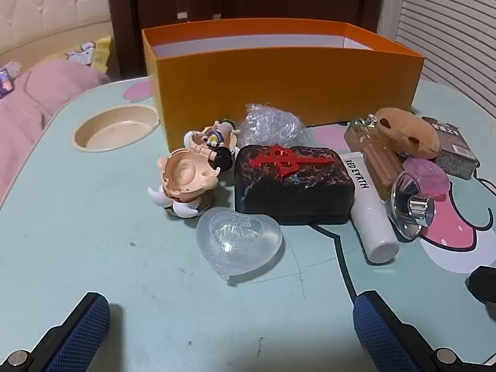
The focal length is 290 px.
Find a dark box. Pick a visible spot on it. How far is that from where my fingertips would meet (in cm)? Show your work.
Where the fingertips would meet: at (231, 286), depth ≈ 13.1 cm
Dark box: at (319, 192), depth ≈ 13.0 cm
Forward = object depth - fingertip depth = 13.0 - 13.1 = -0.1 cm
Right of the fingertips ≈ 4.1 cm
Down from the fingertips ≈ -4.4 cm
Straight-line distance = √(forward² + right² + down²) = √((-0.1)² + 4.1² + (-4.4)²) = 6.0 cm
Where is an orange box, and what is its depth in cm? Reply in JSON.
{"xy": [324, 72], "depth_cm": 18.3}
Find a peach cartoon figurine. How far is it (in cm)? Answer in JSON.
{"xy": [189, 179], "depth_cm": 14.1}
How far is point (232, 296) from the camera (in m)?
0.118
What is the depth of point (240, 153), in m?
0.146
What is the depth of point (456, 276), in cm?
11.8
